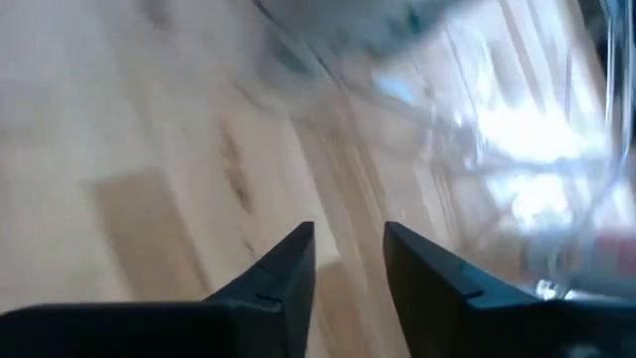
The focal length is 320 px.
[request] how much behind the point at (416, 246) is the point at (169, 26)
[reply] About 12.8 cm.
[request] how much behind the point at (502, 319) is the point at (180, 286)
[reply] About 14.9 cm.
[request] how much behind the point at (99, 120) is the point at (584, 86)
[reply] About 18.3 cm.
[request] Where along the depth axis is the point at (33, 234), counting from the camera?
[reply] About 17.4 cm.
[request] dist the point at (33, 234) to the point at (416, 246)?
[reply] About 20.4 cm.
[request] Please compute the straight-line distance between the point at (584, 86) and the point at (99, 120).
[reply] About 48.4 cm.
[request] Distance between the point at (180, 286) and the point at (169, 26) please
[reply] About 16.9 cm.
